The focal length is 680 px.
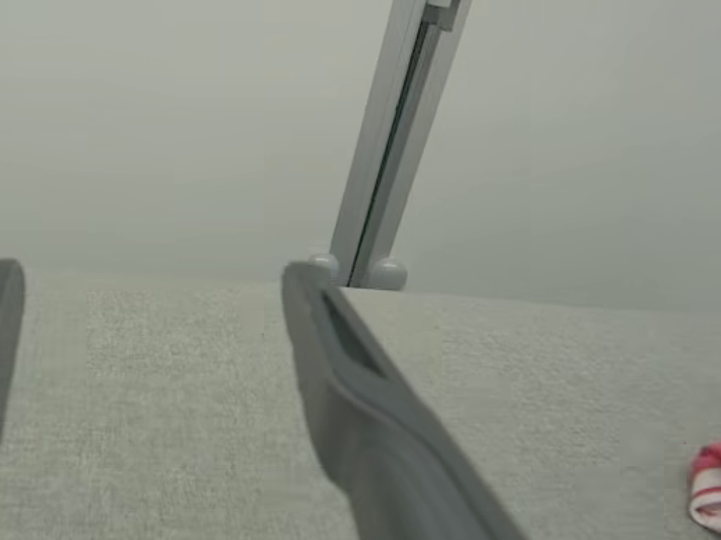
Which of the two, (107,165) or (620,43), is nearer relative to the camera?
(107,165)

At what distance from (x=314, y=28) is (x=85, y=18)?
19.9 cm

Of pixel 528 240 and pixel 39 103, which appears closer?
pixel 39 103

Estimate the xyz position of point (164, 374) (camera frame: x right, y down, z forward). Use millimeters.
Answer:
(-81, 44, 280)

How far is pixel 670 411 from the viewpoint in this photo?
35.3cm

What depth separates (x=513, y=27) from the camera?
65.2 cm

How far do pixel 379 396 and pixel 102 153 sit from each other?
1.885ft

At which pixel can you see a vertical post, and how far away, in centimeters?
(417, 34), 64.8 centimeters

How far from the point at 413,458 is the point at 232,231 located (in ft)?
2.010

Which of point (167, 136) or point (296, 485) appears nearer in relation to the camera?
point (296, 485)

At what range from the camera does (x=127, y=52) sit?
1.819 ft

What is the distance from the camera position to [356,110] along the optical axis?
647 millimetres

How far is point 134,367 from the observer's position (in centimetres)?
27.8

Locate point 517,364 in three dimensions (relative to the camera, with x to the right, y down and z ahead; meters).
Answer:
(0.072, 0.045, 0.360)

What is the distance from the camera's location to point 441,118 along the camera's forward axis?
68.0cm

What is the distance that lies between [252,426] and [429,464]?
199 mm

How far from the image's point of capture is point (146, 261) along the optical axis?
0.658 m

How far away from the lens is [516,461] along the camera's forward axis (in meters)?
0.287
